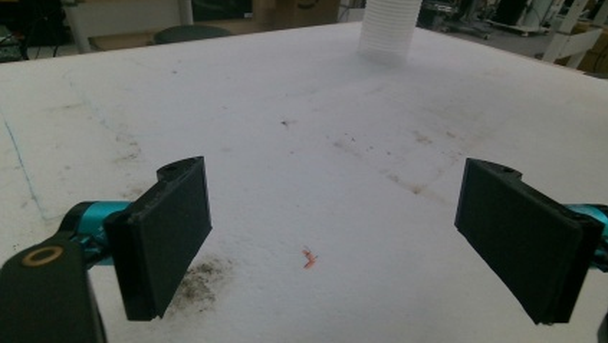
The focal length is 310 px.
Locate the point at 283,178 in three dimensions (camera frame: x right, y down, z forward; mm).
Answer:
(-13, 5, 206)

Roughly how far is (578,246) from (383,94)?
0.30m

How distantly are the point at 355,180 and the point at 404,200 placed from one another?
0.03 metres

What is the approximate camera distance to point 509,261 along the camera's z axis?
3.10 inches

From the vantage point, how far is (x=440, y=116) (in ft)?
1.00

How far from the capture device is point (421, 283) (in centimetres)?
15.1

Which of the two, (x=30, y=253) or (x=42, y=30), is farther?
(x=42, y=30)

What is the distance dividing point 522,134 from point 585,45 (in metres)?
3.32

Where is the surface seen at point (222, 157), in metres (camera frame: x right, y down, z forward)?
(-0.057, -0.010, 0.219)

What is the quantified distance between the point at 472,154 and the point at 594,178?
0.09 meters

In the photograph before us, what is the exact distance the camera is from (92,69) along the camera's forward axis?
0.32 metres

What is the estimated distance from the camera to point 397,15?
38.8cm

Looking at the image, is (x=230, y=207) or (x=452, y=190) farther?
(x=452, y=190)

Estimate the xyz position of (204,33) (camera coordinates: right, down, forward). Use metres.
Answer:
(-0.385, -0.535, 1.205)

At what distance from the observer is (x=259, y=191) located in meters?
0.19

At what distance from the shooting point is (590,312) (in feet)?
0.49

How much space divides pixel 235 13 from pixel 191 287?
2805 mm

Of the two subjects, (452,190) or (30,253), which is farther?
(452,190)

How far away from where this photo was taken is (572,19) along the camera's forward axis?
7.753 ft

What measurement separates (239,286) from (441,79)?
1.212 feet

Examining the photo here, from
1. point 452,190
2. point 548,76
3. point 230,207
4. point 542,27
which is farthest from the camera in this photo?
point 542,27

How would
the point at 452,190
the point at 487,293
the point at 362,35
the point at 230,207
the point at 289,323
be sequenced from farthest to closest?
the point at 362,35 → the point at 452,190 → the point at 230,207 → the point at 487,293 → the point at 289,323

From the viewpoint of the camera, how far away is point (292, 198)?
0.19 metres
